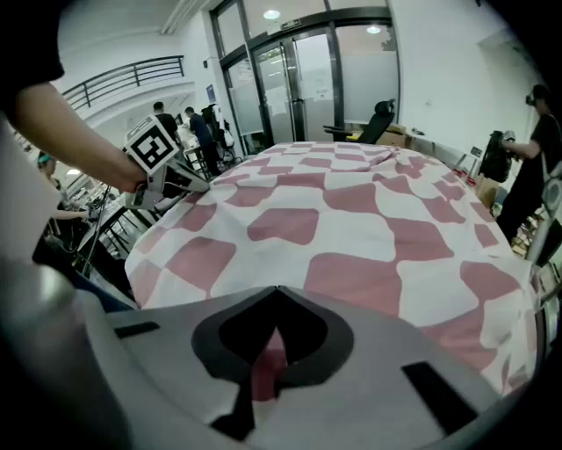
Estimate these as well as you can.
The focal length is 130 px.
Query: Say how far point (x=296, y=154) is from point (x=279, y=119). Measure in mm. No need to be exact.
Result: 2813 mm
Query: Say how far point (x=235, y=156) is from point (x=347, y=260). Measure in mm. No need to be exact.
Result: 3885 mm
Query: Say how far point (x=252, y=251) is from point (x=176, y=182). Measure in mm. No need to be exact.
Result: 231 mm
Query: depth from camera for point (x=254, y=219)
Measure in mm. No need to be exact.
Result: 192 mm
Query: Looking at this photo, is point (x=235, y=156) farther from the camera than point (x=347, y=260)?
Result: yep
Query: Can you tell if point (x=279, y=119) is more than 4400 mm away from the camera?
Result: nope
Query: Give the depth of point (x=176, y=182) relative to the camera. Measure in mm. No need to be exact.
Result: 229 mm
